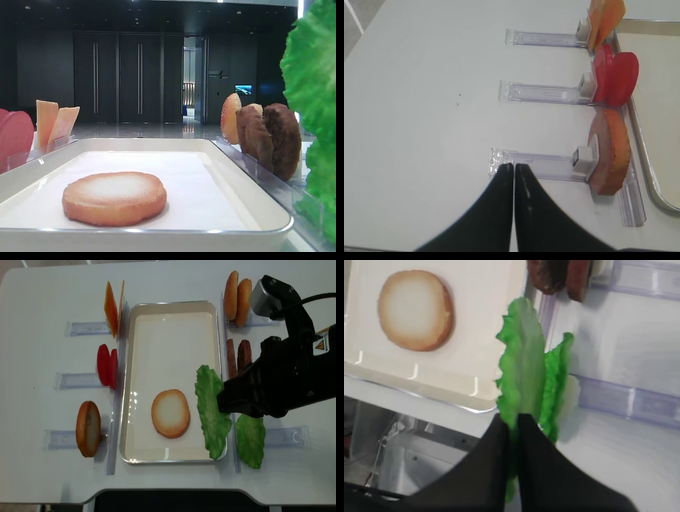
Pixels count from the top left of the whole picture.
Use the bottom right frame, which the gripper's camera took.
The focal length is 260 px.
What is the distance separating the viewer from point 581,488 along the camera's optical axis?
0.06 meters

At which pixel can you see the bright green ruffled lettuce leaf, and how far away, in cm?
(525, 362), 13.1 cm

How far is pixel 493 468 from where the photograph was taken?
7.3cm

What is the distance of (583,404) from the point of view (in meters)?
0.28

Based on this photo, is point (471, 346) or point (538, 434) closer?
point (538, 434)

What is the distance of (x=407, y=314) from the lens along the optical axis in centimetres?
30.4

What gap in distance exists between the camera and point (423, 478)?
587mm

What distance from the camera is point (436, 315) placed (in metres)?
0.30

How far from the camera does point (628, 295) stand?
261 millimetres

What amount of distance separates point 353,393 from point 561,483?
14.68 inches

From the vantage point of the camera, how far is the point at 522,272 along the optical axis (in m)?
0.28

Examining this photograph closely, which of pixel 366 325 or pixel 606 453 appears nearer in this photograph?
pixel 606 453

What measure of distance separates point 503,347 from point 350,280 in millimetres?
230

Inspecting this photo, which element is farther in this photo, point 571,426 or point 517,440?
point 571,426

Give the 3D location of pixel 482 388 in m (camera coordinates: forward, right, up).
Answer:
(0.307, -0.037, -0.013)

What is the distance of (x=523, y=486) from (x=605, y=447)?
21.2 cm

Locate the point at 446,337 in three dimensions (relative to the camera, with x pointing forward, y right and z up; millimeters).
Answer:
(311, -81, 48)

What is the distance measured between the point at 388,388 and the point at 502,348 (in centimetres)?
16.6
